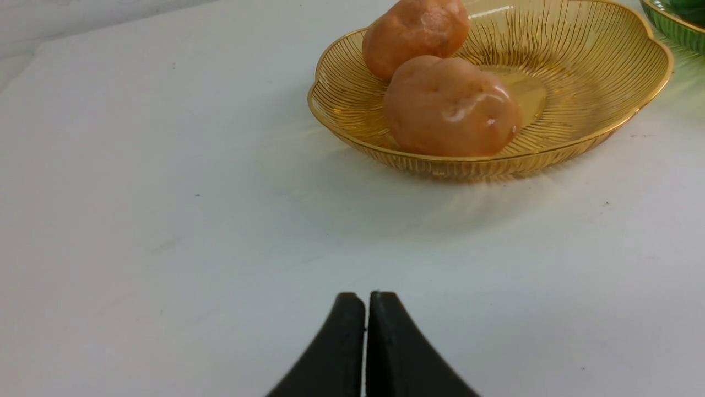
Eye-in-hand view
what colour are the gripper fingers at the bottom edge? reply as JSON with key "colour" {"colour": "black"}
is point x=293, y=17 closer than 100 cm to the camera Yep.
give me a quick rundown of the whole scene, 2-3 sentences A mostly empty white tabletop fills the view, with a translucent amber ribbed dish near the top holding two brownish-orange lumpy items that look like potatoes. Part of a green dish is cut off in the top right corner. Two dark gripper fingers poke in from the bottom and aren't holding anything visible.
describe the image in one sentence A wrist-camera view of a white table with two lumpy, potato-like objects in a ribbed amber dish, and dark gripper fingertips at the bottom edge.
